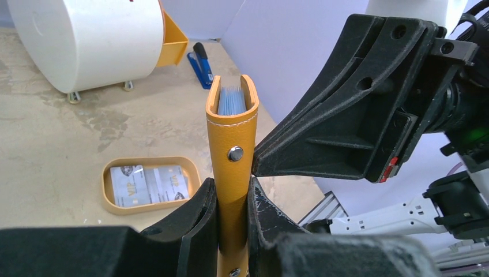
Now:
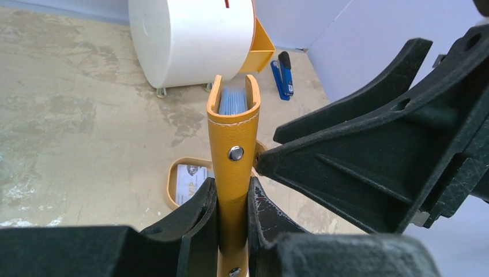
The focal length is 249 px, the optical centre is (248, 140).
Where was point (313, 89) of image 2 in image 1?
[232, 75]
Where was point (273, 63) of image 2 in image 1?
[189, 55]
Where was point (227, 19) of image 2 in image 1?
[133, 13]
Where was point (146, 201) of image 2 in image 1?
[82, 213]
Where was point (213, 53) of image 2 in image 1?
[125, 49]
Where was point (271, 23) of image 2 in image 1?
[180, 16]
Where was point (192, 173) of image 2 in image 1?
[127, 174]
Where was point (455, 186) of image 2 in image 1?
moved
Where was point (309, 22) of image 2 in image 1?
[217, 12]
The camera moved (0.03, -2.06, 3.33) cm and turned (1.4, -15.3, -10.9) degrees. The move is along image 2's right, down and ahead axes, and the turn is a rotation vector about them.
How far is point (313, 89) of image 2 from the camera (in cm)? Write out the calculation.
In image 1: (232, 75)
Lens distortion: small
Corrected for the turn = (232, 75) rotated by (-1.4, 15.3, 10.9) degrees = (311, 84)
Parallax in y = 84 - 89 = -5 px, too small to triangulate
Depth ~ 85.8 cm
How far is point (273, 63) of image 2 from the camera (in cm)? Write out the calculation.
In image 1: (189, 55)
Lens distortion: small
Corrected for the turn = (189, 55) rotated by (-1.4, 15.3, 10.9) degrees = (272, 60)
Parallax in y = 60 - 63 = -3 px, too small to triangulate
Depth ~ 80.2 cm
